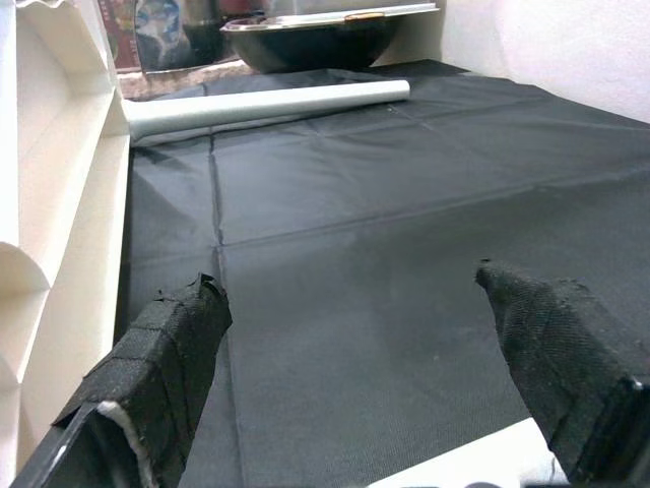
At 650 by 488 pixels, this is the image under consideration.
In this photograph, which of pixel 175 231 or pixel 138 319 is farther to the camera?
pixel 175 231

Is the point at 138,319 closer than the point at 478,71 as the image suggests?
Yes

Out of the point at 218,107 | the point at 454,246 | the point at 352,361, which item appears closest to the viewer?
the point at 352,361

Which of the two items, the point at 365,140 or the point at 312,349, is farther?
the point at 365,140

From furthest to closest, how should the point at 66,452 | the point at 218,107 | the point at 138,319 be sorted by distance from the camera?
the point at 218,107 > the point at 138,319 > the point at 66,452

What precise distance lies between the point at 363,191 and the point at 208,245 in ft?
0.536

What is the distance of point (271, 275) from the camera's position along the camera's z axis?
31.3 cm

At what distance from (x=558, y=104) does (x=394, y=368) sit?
0.522 metres

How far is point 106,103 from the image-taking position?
387 mm

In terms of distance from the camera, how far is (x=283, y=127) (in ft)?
1.926

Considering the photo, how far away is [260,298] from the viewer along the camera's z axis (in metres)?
0.290

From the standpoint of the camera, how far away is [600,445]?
0.209ft

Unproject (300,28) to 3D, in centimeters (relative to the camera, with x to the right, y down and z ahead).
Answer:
(-5.6, -40.4, 77.2)

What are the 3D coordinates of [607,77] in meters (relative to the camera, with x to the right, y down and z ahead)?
(0.355, -0.212, 0.524)

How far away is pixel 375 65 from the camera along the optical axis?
915 millimetres

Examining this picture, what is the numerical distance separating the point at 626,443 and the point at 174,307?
79 mm

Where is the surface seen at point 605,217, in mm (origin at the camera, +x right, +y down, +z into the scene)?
(236, -23, 351)

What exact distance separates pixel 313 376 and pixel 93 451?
0.180 metres

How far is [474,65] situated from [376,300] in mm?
643

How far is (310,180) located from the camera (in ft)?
1.468

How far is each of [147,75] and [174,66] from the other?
0.070 meters

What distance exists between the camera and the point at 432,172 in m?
0.448

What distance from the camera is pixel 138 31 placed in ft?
3.273
